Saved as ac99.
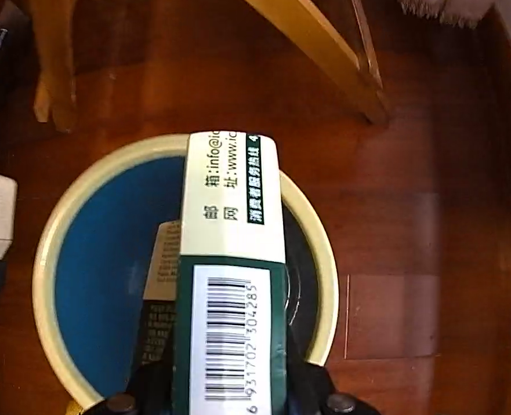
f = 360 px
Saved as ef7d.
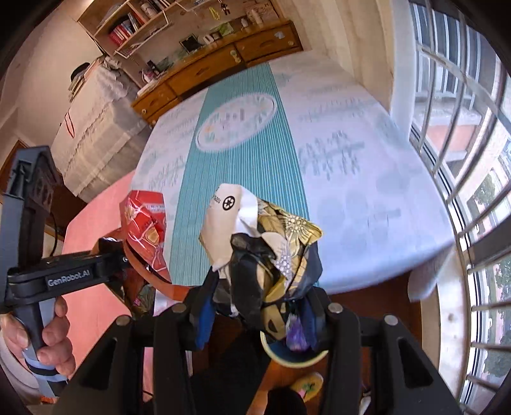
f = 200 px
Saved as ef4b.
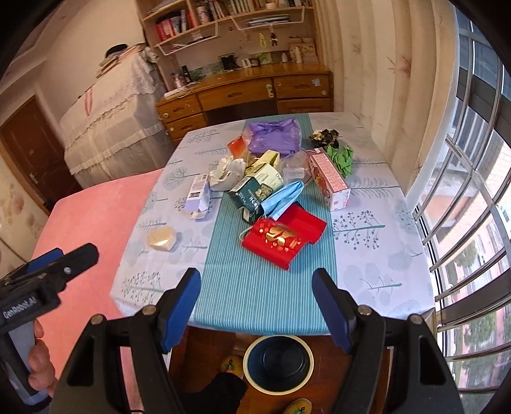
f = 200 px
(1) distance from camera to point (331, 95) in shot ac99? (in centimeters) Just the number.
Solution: 52.1
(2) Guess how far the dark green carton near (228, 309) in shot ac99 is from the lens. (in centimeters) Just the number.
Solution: 8.7
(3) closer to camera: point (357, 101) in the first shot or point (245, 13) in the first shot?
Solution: point (357, 101) in the first shot
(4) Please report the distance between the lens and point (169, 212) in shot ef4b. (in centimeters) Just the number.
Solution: 44.6
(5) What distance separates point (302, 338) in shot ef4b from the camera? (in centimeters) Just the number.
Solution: 76.1
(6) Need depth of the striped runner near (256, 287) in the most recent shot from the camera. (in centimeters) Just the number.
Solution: 30.2
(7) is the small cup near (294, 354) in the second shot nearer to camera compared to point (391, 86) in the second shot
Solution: No
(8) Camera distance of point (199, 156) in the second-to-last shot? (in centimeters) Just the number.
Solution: 38.7
